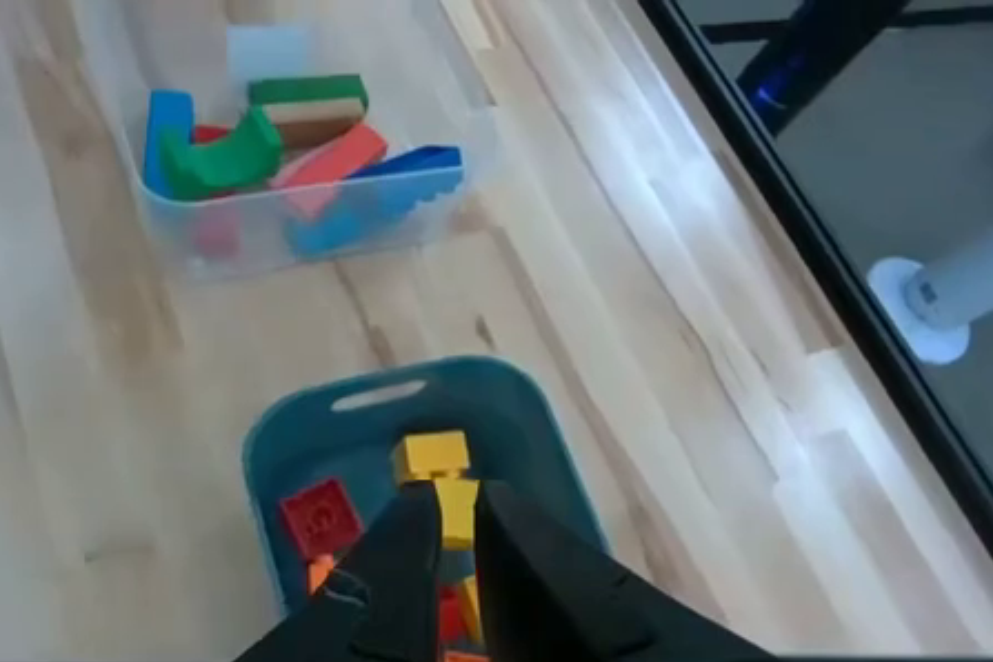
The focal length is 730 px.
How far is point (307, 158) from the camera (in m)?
0.431
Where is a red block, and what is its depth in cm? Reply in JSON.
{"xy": [323, 523], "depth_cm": 35.4}
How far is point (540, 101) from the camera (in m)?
0.538
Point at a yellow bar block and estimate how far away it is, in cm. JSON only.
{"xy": [456, 489], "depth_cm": 36.5}
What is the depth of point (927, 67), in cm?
229.7
